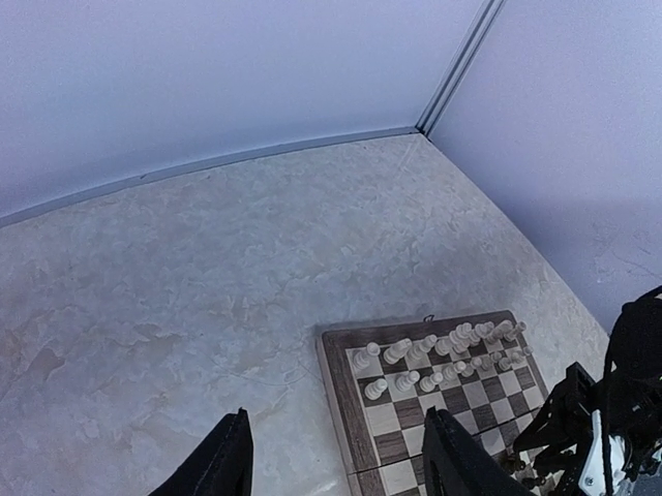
Say how far the tool tip is from the board at column 494, row 402. (Unit: inches)
=> About 13.8 inches straight-line.
